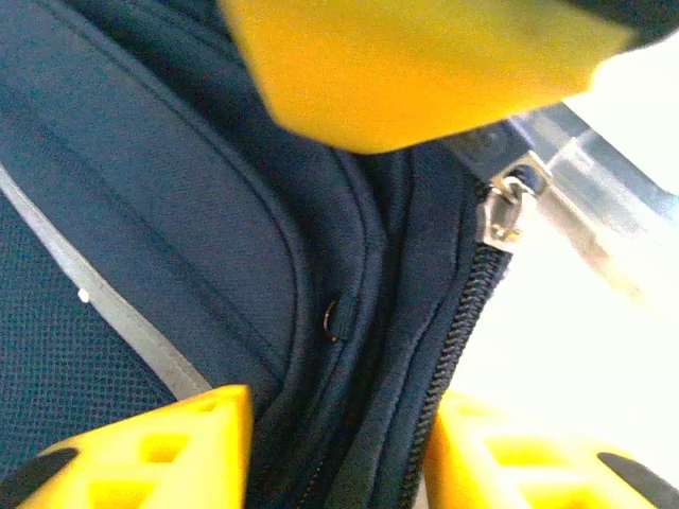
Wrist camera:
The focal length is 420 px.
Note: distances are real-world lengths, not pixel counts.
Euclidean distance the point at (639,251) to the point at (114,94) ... 6.3 inches
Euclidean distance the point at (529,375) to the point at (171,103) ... 5.1 inches
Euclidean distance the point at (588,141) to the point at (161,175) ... 4.9 inches
